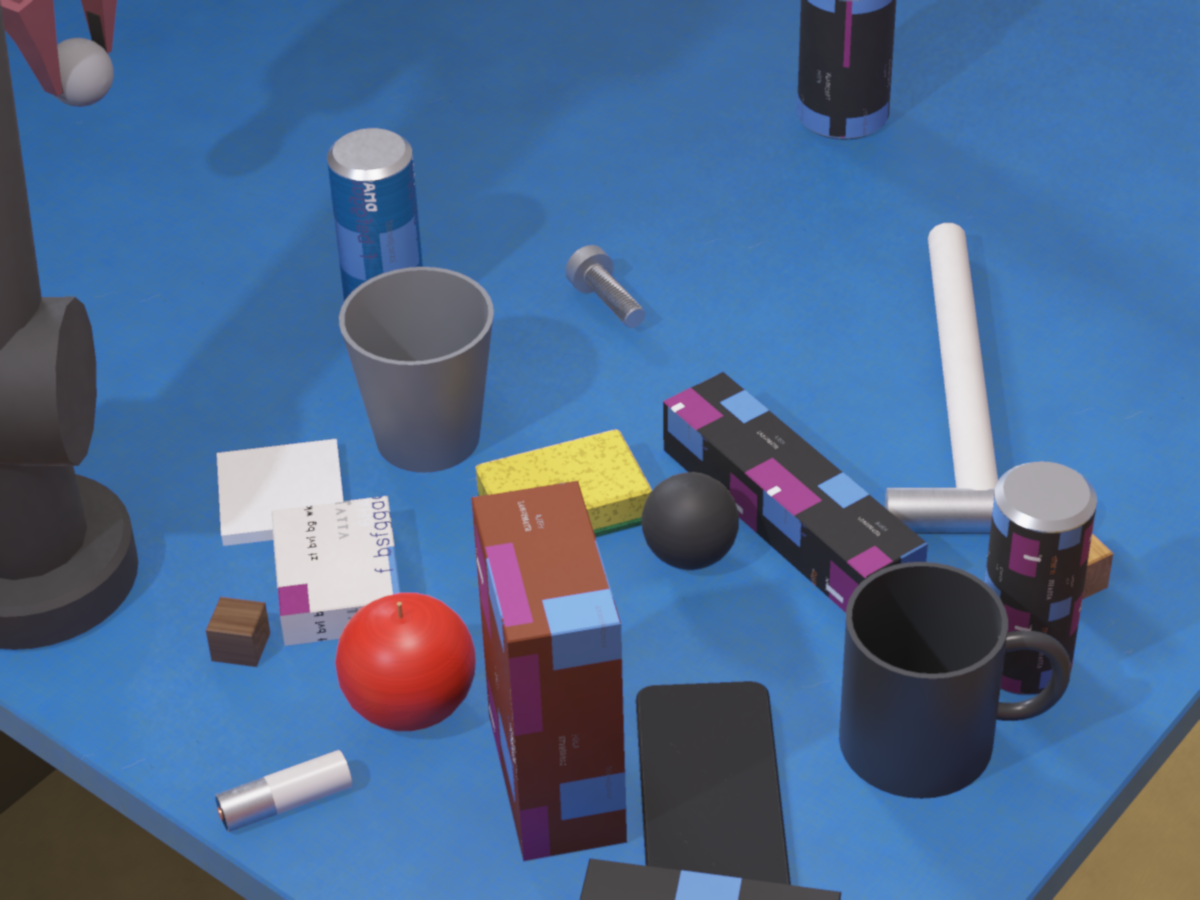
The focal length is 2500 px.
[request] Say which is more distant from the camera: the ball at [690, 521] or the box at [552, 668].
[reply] The ball.
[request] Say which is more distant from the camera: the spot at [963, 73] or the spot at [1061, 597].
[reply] The spot at [963, 73].
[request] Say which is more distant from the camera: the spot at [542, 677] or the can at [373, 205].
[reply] The can at [373, 205].
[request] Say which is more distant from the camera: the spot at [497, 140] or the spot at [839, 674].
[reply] The spot at [497, 140].
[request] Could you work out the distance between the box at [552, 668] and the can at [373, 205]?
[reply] 44 centimetres.
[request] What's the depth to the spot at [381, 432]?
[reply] 151 centimetres.
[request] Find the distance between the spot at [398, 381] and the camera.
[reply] 146 centimetres.
